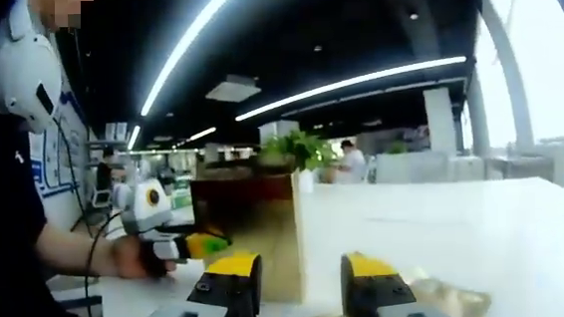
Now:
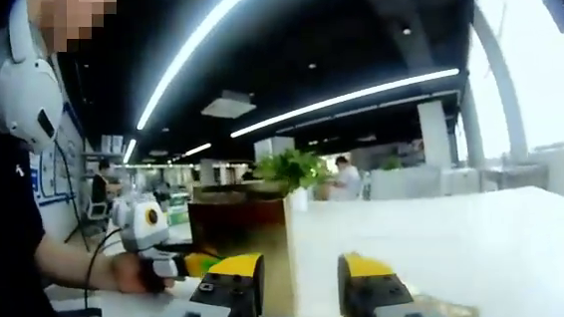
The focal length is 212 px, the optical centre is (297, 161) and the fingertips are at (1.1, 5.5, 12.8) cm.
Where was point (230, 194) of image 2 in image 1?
[236, 169]
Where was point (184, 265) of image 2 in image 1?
[186, 246]
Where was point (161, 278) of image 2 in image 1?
[163, 261]
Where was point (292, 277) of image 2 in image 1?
[300, 258]
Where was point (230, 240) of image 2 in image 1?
[235, 220]
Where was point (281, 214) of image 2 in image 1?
[288, 190]
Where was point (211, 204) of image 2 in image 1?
[215, 181]
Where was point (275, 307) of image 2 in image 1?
[281, 291]
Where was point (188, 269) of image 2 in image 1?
[190, 251]
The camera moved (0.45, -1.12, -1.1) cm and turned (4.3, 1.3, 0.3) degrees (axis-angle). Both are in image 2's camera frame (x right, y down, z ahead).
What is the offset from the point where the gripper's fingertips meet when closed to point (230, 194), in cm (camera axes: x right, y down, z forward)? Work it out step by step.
Match in image 1: (236, 169)
Lens distortion: small
Corrected for the turn = (236, 169) rotated by (-4.3, -1.3, -0.3) degrees = (230, 185)
Disparity in y = 185 - 194 = -9 px, too small to triangulate
Depth by eye: about 23.2 cm
Right of the camera: about -7.6 cm
Down from the camera: about 3.8 cm
Offset = (right, down, depth) - fingertips = (-7.6, 3.8, 23.2) - (1.1, 5.5, 12.8) = (-8.7, -1.7, 10.4) cm
Between the fingers? no
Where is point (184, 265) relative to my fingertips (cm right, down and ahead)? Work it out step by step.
Match in image 1: (186, 246)
Lens distortion: too large to triangulate
Depth by eye: about 20.8 cm
Right of the camera: about -13.7 cm
Down from the camera: about 12.7 cm
Offset = (right, down, depth) - fingertips = (-13.7, 12.7, 20.8) - (1.1, 5.5, 12.8) = (-14.8, 7.2, 8.0) cm
Between the fingers? no
